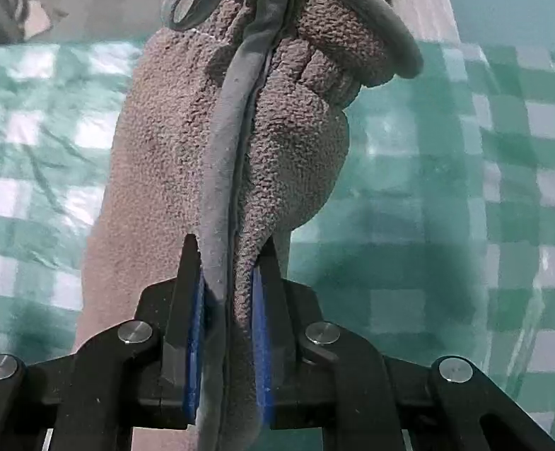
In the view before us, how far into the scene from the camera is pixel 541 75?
29.7cm

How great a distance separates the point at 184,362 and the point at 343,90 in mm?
73

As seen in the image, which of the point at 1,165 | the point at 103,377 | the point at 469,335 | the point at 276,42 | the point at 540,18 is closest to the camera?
the point at 103,377

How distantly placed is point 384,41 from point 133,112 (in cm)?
7.5

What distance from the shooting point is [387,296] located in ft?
0.894

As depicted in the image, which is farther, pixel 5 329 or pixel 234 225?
pixel 5 329

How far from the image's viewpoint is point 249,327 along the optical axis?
11.1 centimetres

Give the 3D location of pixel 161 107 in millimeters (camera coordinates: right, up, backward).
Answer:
(-32, 32, -114)

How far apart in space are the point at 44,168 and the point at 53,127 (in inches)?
1.34

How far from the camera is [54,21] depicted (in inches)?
44.33

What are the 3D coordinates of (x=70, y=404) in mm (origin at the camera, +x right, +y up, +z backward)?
(-31, -30, -60)

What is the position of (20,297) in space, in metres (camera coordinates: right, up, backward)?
(-0.182, -0.060, -0.274)

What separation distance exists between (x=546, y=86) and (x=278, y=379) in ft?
1.112

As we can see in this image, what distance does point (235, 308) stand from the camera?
11.0 cm

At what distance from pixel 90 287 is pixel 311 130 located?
0.105 m

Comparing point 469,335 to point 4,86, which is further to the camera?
point 4,86

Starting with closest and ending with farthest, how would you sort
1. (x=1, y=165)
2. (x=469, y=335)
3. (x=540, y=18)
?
(x=469, y=335), (x=1, y=165), (x=540, y=18)

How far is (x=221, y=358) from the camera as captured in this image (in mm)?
111

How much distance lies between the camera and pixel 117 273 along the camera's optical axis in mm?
141

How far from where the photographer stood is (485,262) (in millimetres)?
273

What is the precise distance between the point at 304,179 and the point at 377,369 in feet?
0.170

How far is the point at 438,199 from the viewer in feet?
0.927

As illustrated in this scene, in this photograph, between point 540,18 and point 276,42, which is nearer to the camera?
point 276,42
